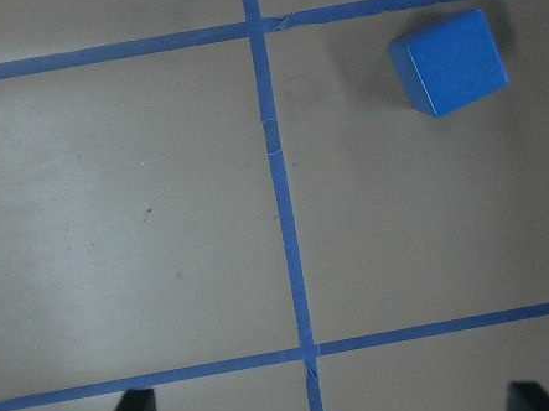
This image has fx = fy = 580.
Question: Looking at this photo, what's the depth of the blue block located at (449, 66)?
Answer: 33.9 cm

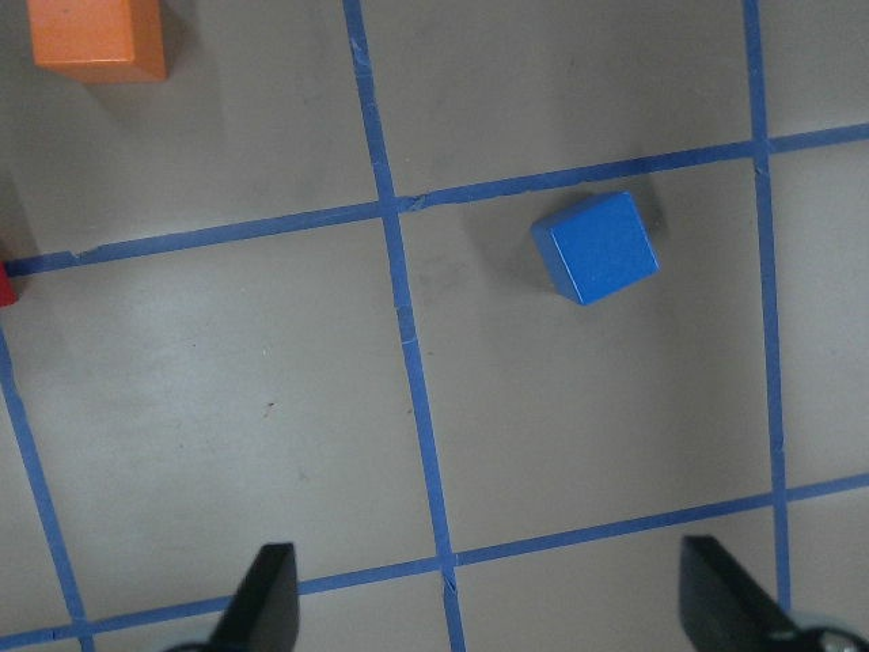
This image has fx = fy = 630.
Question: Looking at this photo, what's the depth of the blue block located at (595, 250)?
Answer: 34.8 cm

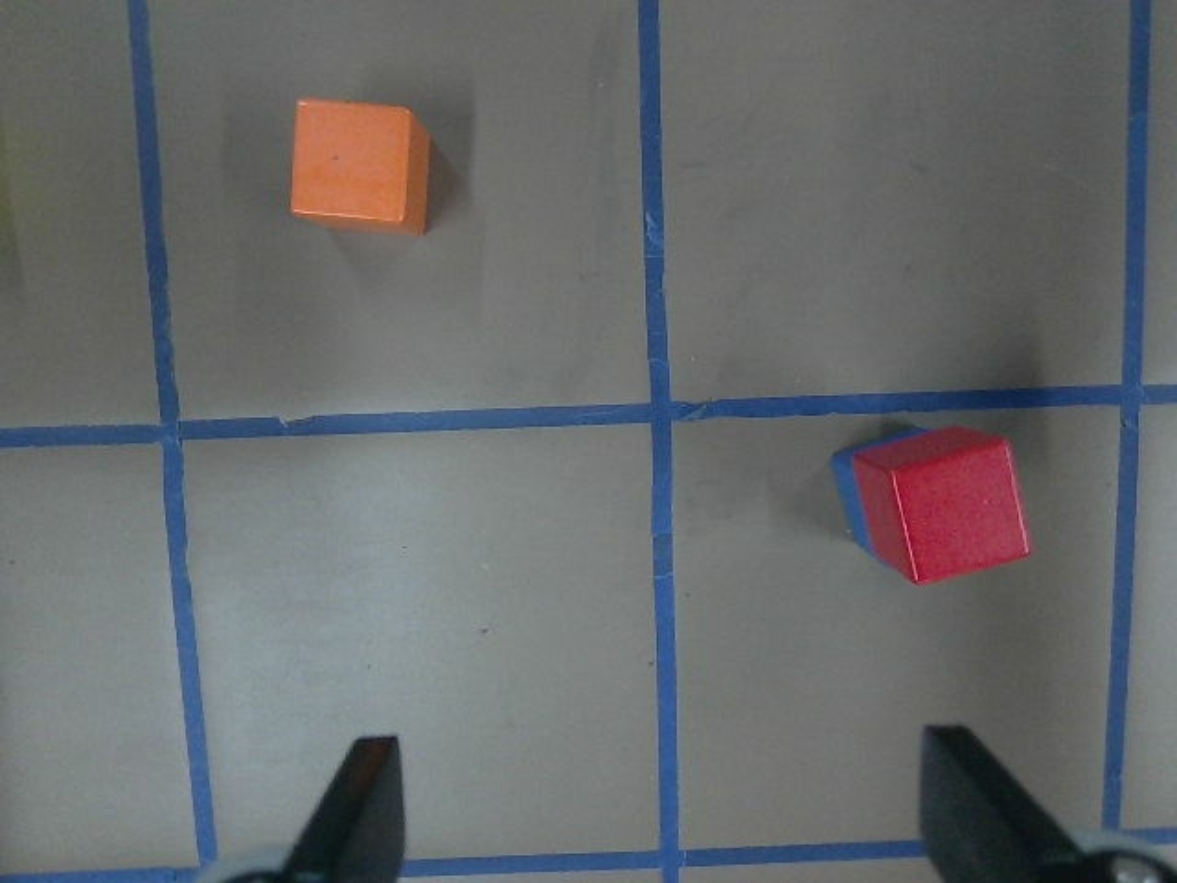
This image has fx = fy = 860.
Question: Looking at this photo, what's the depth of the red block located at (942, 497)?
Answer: 33.9 cm

